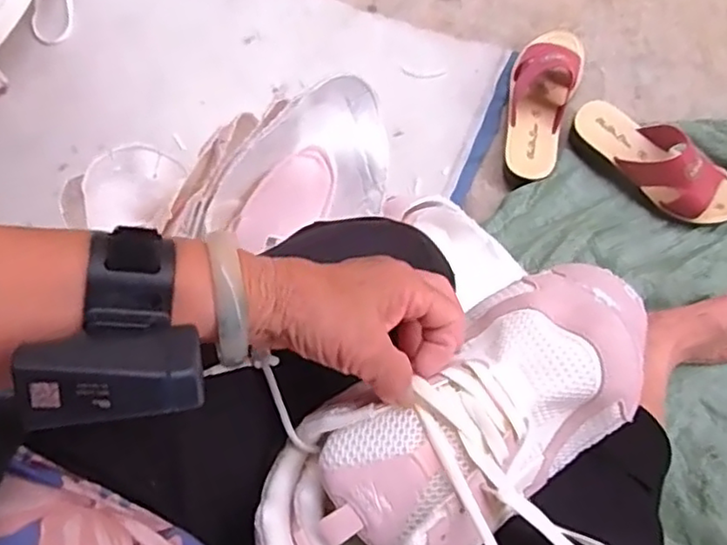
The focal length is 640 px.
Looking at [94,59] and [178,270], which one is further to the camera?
[94,59]

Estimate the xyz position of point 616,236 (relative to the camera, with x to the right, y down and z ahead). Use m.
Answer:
(0.310, -0.044, 0.780)

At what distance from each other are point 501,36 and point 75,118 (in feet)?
1.974

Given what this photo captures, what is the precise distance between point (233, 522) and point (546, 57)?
0.657m

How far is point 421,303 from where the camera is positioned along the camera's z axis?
0.329 meters

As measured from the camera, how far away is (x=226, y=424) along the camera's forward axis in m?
0.368

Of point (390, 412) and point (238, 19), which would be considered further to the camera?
point (238, 19)

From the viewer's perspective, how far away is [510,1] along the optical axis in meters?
0.912

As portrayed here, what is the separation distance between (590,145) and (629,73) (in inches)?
5.58

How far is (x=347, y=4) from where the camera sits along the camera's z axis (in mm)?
901

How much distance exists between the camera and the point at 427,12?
0.897m

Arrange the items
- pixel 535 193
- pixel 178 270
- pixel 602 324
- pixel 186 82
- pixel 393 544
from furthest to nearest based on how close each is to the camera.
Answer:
1. pixel 186 82
2. pixel 535 193
3. pixel 602 324
4. pixel 393 544
5. pixel 178 270

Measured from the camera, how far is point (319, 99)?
1.759ft

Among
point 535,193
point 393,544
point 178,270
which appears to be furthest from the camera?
point 535,193

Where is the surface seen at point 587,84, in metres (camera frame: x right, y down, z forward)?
(0.299, -0.251, 0.852)

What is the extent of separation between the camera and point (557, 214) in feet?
2.626

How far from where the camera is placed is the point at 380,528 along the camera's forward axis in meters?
0.336

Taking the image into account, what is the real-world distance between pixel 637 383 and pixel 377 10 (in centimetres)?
70.1

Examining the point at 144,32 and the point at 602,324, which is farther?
the point at 144,32

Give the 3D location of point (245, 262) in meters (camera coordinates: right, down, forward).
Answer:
(-0.056, -0.005, 0.306)

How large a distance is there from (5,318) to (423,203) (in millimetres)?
449

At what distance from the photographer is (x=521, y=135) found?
80.5cm

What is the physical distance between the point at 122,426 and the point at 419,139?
0.595 meters
